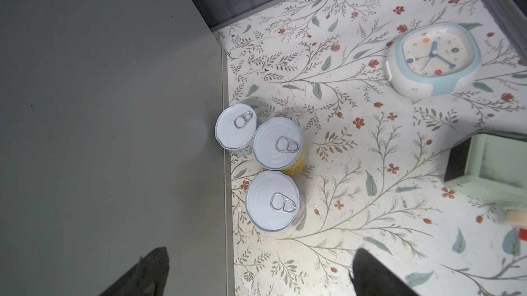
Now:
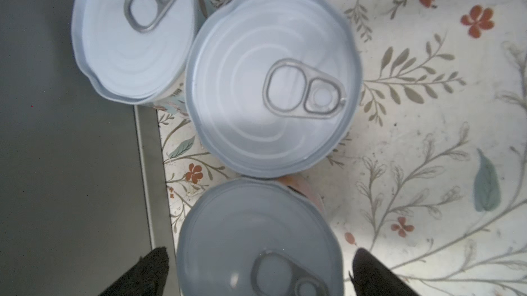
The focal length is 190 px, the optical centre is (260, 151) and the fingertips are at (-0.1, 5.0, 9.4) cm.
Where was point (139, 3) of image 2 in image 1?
[238, 120]
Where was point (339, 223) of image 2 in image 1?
[311, 204]
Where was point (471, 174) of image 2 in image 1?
[364, 180]
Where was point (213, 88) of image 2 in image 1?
[260, 144]
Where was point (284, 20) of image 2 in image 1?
[281, 126]
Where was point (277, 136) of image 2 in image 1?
[279, 158]
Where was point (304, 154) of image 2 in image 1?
[287, 163]
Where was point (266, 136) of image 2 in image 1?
[276, 158]
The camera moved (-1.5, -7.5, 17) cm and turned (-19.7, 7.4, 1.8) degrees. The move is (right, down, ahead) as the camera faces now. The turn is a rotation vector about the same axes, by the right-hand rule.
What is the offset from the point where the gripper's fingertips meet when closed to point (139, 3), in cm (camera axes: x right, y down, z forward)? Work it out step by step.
In image 1: (238, 120)
Lens distortion: small
Without the rotation = (238, 120) rotated by (19.7, -7.4, -1.8) degrees = (206, 45)
Shift in x = 206 - 139 = 67 px
Pixels from centre = 206 - 260 = -54 px
Depth = (focal length × move right - pixels from centre × move ahead) / shift = (190 × (-1.5) - (-54) × 17) / 67 = (-285 - (-918)) / 67 = 633 / 67 = 9.4 cm
Right of the camera ≈ -6.0 cm
Down from the camera ≈ -6.9 cm
Offset = (right, down, depth) - fingertips = (-6.0, -6.9, 9.4) - (-0.1, 5.0, 9.4) = (-5.9, -11.9, 0.0) cm
Would closing now pinch that exact spot? no
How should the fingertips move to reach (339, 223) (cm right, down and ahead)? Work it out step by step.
In image 1: (311, 204)
Lens distortion: small
Without the rotation = (311, 204) rotated by (19.7, -7.4, -1.8) degrees = (285, 136)
Shift in y = 136 - 223 = -87 px
Pixels from centre = 136 - 151 = -15 px
Depth = (focal length × move down - pixels from centre × move ahead) / shift = (190 × (-7.5) - (-15) × 17) / (-87) = (-1425 - (-255)) / (-87) = -1170 / (-87) = 13.4 cm
Right of the camera ≈ 5.6 cm
Down from the camera ≈ 4.7 cm
Offset = (right, down, depth) - fingertips = (5.6, 4.7, 13.4) - (-0.1, 5.0, 9.4) = (5.7, -0.3, 4.0) cm
Would closing now pinch that exact spot? no
